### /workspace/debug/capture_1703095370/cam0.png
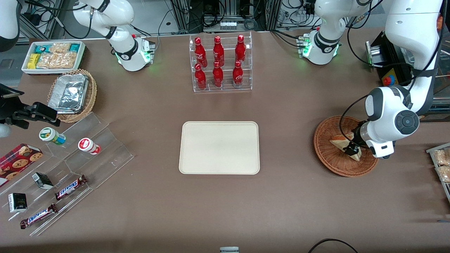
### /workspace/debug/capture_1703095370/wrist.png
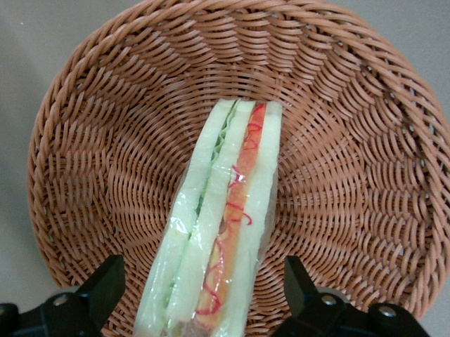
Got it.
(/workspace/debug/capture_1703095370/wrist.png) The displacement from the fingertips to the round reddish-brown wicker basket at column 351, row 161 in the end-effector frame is 0.106 m to the right, 0.053 m up and 0.048 m forward.
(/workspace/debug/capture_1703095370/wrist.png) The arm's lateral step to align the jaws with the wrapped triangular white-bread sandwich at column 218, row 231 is 0.008 m to the right.
